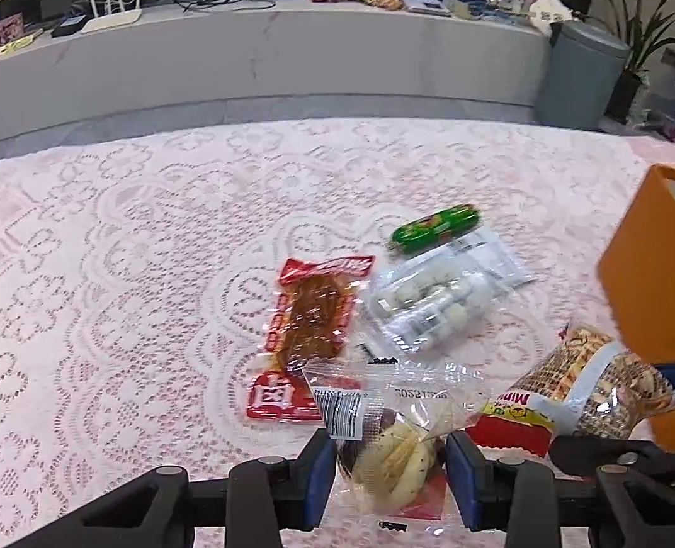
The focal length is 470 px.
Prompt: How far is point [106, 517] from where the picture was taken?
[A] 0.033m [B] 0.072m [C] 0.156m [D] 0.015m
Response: [B]

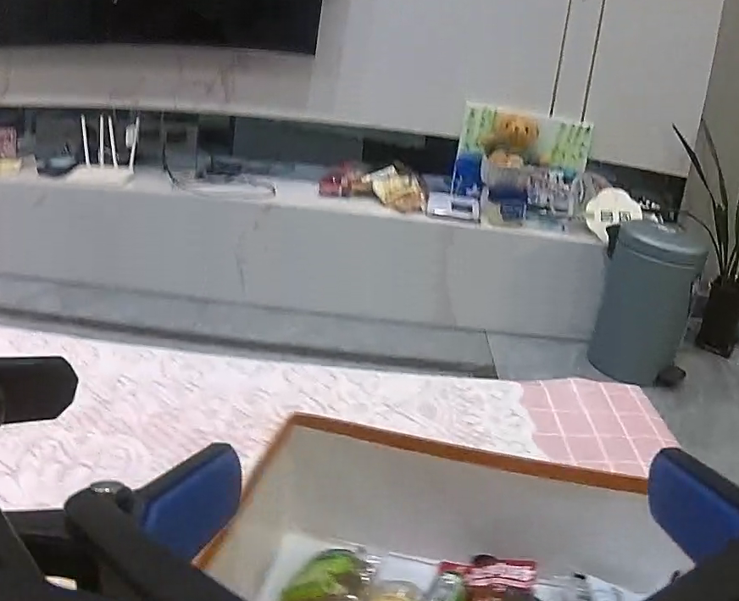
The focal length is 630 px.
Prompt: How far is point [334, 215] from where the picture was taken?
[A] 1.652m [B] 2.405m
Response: [A]

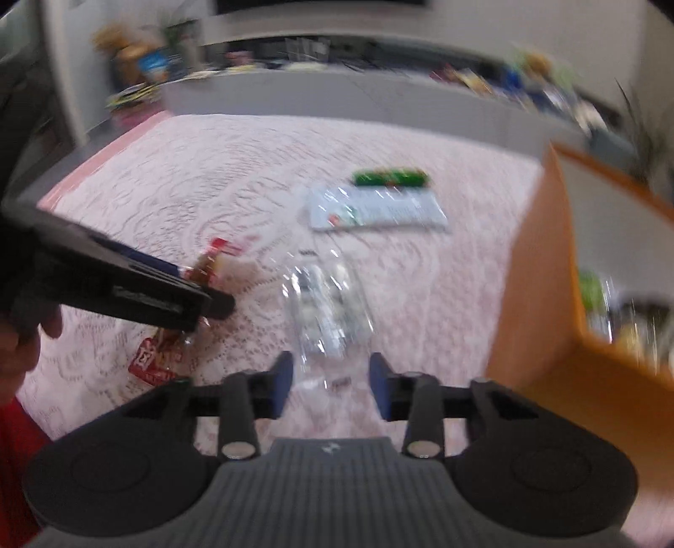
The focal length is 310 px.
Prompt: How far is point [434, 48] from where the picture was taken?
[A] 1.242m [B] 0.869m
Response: [A]

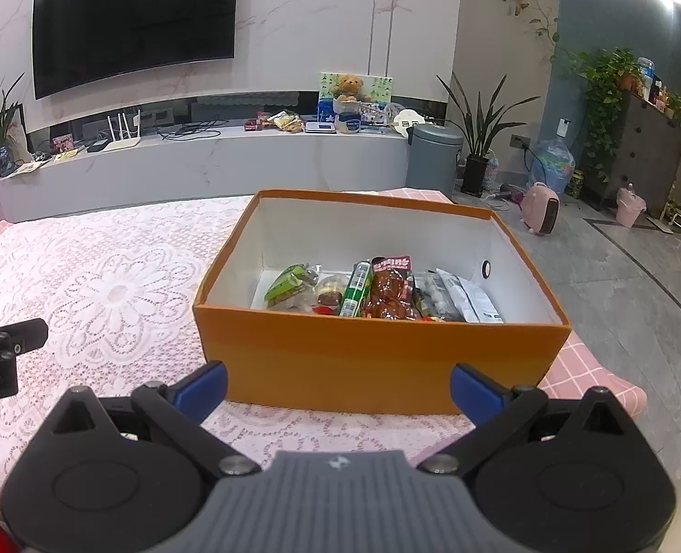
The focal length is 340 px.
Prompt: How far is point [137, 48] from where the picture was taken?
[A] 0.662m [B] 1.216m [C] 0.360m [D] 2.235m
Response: [B]

